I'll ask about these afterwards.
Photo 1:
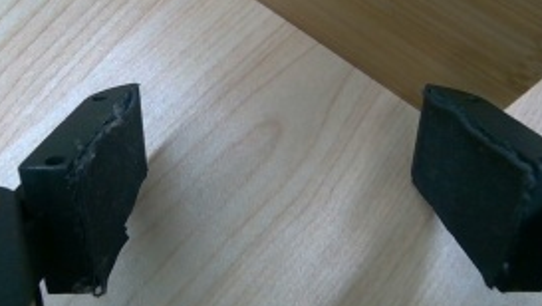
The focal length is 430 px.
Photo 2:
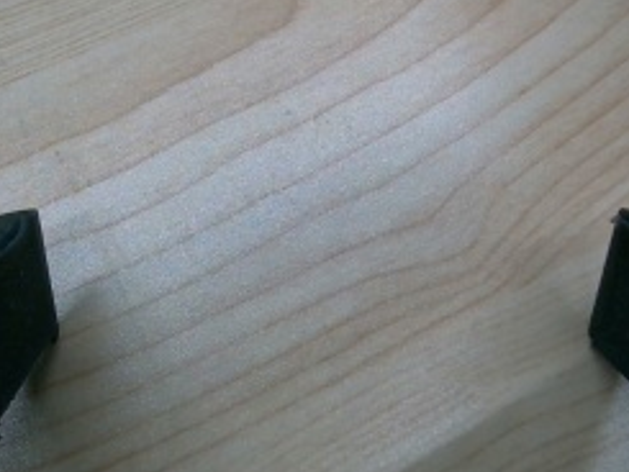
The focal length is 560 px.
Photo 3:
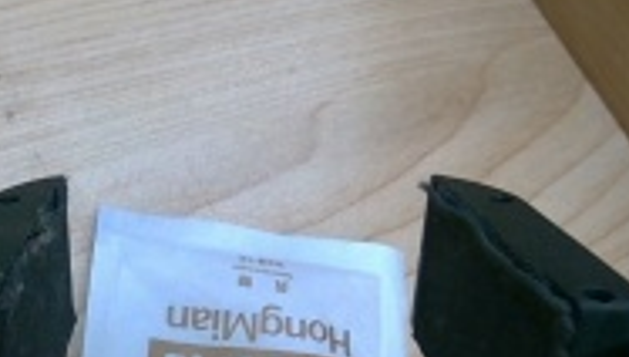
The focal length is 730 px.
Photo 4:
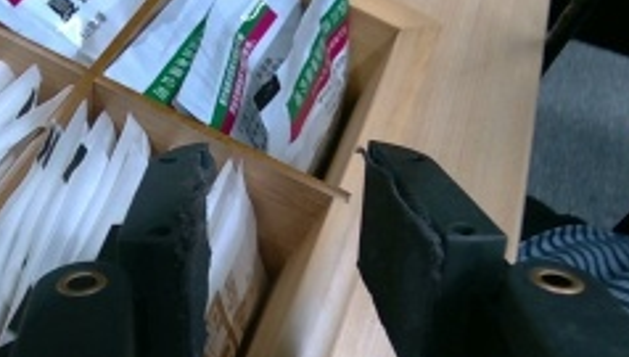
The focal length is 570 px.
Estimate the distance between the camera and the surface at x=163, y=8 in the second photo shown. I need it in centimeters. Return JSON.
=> {"estimate_cm": 11.9}
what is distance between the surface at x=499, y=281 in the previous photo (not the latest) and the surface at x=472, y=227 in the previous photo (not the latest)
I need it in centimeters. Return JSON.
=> {"estimate_cm": 0.9}
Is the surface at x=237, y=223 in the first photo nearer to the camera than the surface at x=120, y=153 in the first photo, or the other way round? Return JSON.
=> {"estimate": "surface at x=120, y=153 in the first photo"}
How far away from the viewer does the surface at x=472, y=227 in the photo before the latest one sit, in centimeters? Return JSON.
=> {"estimate_cm": 8.5}
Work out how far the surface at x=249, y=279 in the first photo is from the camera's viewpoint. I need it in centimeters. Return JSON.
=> {"estimate_cm": 9.5}
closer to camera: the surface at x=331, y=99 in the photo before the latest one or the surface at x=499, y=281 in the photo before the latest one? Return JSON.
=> {"estimate": "surface at x=499, y=281 in the photo before the latest one"}
